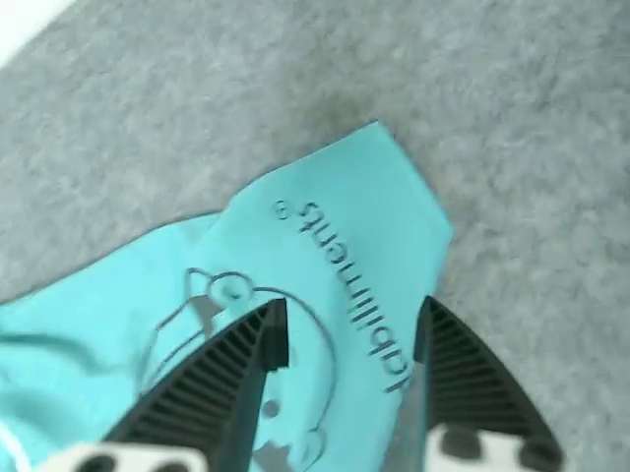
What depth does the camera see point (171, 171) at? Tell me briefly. Point (171, 171) has a depth from the camera of 11.6 in.
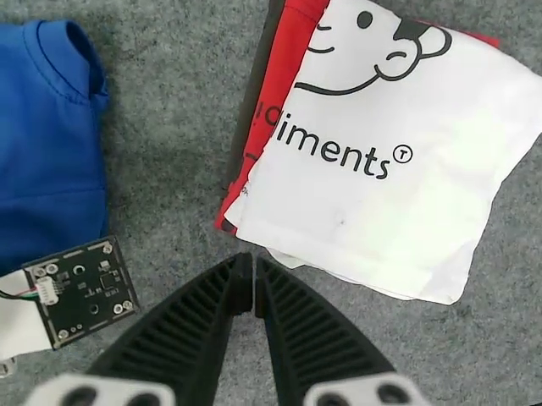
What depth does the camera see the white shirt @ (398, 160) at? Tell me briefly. The white shirt @ (398, 160) has a depth from the camera of 9.3 in.
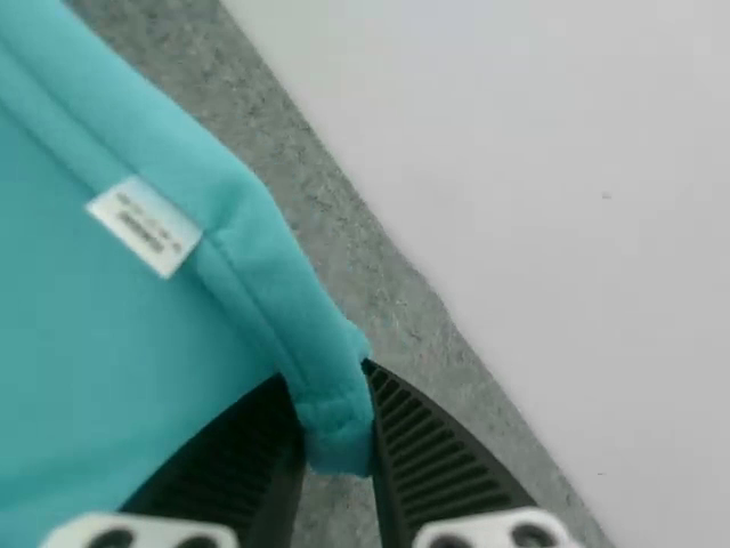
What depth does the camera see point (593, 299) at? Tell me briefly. Point (593, 299) has a depth from the camera of 13.7 in.
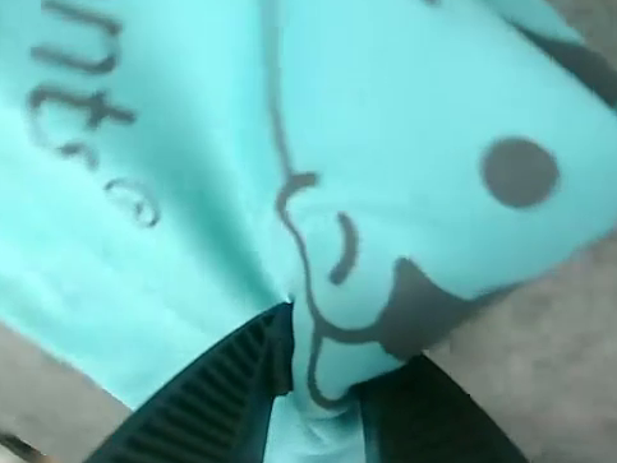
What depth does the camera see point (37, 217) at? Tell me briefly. Point (37, 217) has a depth from the camera of 6.6 in.
